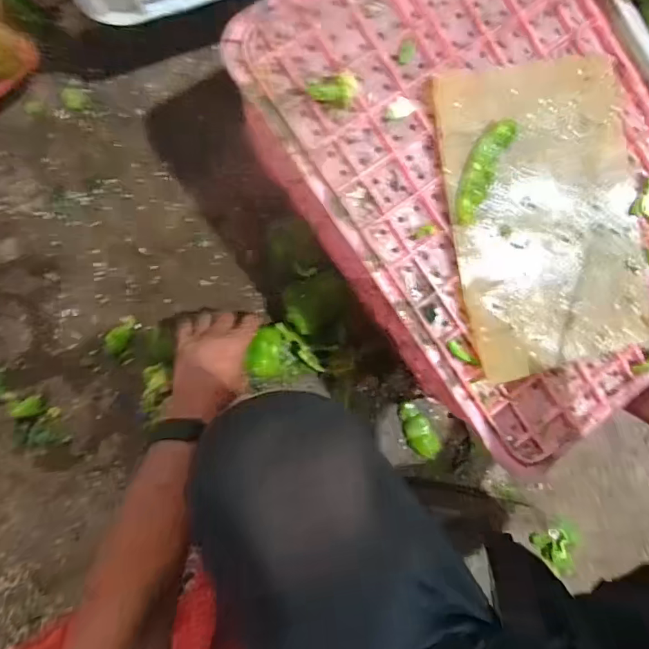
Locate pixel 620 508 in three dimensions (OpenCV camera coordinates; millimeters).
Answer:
(491, 300, 746)

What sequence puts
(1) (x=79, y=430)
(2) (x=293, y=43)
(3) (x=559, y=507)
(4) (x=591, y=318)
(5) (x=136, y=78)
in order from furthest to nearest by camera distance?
(3) (x=559, y=507), (1) (x=79, y=430), (5) (x=136, y=78), (4) (x=591, y=318), (2) (x=293, y=43)

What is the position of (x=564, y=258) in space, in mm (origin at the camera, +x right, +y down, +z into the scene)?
(236, -65, 418)

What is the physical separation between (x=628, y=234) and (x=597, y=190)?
5.7 centimetres

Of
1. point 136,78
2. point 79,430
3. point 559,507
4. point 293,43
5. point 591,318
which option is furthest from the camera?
point 559,507

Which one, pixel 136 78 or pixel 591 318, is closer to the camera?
pixel 591 318

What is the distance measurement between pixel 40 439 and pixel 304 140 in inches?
22.04

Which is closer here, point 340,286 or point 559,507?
point 340,286

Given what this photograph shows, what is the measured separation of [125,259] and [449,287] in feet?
1.496

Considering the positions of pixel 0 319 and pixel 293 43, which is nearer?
pixel 293 43

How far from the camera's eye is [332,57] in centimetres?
38.6

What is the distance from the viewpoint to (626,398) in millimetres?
447

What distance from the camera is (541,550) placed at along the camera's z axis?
0.775 metres

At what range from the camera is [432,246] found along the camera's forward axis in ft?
1.364

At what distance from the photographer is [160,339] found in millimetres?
681

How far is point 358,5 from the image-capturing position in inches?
14.87

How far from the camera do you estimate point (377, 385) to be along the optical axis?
712 mm

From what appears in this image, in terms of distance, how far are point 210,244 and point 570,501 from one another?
724 millimetres

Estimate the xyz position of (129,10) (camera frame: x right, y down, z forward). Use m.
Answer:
(-0.193, -0.313, 0.437)

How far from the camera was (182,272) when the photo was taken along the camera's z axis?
2.187 feet

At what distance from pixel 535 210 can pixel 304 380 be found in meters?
0.412

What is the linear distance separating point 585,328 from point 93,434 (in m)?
0.646

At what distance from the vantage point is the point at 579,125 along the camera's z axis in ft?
1.307
